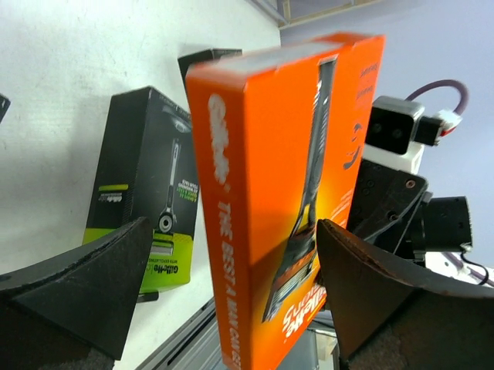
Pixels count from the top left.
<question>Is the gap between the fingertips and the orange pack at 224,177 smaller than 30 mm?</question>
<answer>nope</answer>
